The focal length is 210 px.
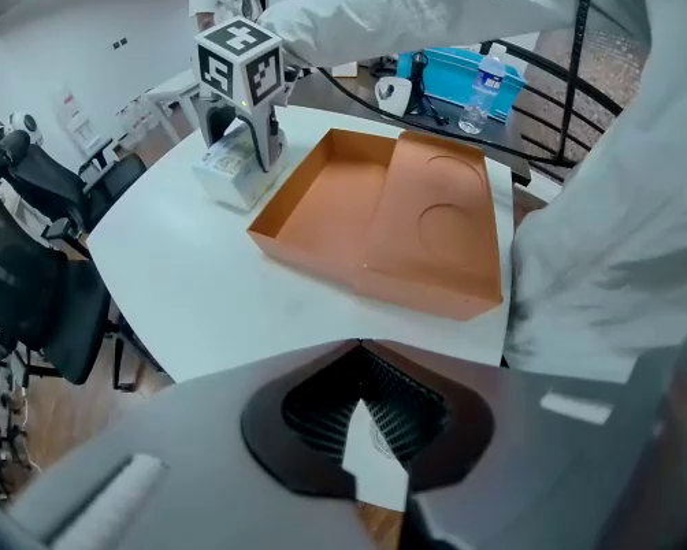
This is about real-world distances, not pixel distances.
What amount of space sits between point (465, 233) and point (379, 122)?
37.3cm

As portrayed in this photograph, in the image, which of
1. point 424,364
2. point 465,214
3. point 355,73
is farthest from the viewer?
point 355,73

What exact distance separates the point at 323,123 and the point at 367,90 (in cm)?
27.1

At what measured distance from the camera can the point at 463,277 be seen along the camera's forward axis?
17.2cm

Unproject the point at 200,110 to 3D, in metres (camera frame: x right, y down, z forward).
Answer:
(-0.200, -0.218, 0.195)

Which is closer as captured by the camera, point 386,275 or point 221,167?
point 386,275

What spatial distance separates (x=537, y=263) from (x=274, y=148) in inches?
15.14

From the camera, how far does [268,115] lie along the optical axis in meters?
0.20

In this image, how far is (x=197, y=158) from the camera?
35.5 cm

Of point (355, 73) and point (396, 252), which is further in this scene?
point (355, 73)

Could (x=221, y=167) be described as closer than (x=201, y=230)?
Yes

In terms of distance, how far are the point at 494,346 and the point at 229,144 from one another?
45.2cm

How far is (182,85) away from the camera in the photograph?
1.983 ft

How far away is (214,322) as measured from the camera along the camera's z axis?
222 millimetres

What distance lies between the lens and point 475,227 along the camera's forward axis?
196 millimetres

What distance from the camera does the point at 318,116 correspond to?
394 mm

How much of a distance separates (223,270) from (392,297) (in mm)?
213

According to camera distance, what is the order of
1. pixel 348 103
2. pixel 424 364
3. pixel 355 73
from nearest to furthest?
pixel 424 364
pixel 348 103
pixel 355 73

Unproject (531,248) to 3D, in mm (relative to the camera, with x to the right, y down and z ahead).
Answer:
(245, -27, 211)

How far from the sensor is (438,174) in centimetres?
23.1

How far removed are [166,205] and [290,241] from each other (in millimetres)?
267

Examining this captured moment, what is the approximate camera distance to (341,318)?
23.1cm

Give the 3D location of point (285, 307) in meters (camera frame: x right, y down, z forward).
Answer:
(-0.067, 0.038, 0.235)
